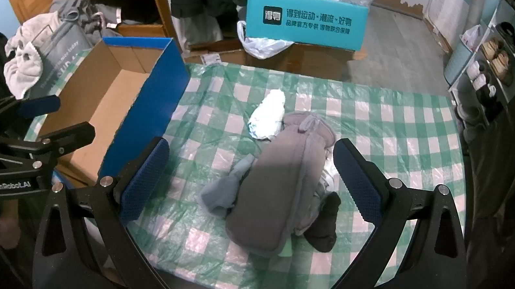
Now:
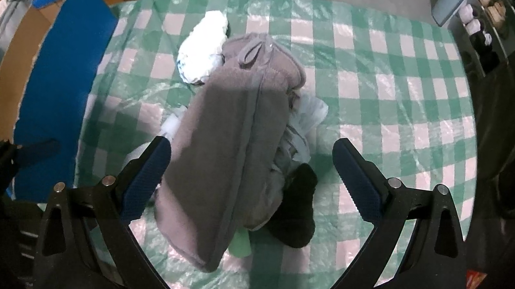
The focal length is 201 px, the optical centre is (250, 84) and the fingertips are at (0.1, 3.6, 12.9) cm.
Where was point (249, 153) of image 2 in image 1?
[304, 183]
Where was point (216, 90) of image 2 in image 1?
[283, 145]
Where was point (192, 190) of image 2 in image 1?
[264, 205]
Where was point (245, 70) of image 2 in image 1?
[301, 134]
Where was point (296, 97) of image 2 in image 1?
[329, 152]
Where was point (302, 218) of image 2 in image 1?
[328, 230]
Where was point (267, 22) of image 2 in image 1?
[310, 99]
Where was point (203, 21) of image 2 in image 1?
[268, 96]
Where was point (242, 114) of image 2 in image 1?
[300, 160]
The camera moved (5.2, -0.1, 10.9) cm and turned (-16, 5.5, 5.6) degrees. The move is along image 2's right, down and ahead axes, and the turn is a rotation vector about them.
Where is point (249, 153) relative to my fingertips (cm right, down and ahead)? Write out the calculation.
In image 1: (304, 183)
Lens distortion: too large to triangulate
Depth ≈ 13.8 cm
Right of the camera ≈ -0.1 cm
Down from the camera ≈ 5.0 cm
From the fingertips = (right, down, depth) − fingertips = (-0.1, 5.0, 13.8) − (0.1, 3.6, 12.9) = (-0.2, 1.4, 0.9) cm
Between the fingers? maybe
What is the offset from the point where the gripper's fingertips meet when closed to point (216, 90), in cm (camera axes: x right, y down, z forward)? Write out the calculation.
In image 1: (283, 145)
Lens distortion: small
Without the rotation = (283, 145) rotated by (16, -5.5, -5.6) degrees = (265, 84)
Disparity in x = 265 − 216 = 49 px
Pixels from centre = 265 − 250 = 15 px
Depth = (focal length × move right − pixels from centre × move ahead) ÷ disparity = (201 × 5.2 − 15 × 10.9) ÷ 49 = (1045.2 − 163.5) ÷ 49 = 881.7 ÷ 49 = 18.0 cm
Right of the camera = (x − centre x) × depth ÷ focal length = (216 − 250) × 18.0 ÷ 201 = -3.0 cm
Down from the camera = (y − centre y) × depth ÷ focal length = (90 − 84) × 18.0 ÷ 201 = 0.5 cm
From the fingertips = (right, down, depth) − fingertips = (-3.0, 0.5, 18.0) − (0.1, 3.6, 12.9) = (-3.1, -3.1, 5.1) cm
Between the fingers? no
